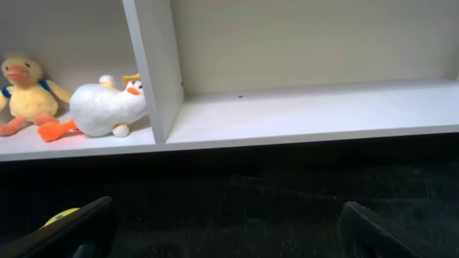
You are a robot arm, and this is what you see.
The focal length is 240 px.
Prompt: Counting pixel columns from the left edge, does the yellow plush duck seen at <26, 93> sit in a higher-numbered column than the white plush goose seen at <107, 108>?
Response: No.

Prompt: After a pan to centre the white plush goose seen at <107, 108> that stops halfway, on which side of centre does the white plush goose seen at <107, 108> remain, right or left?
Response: Left.

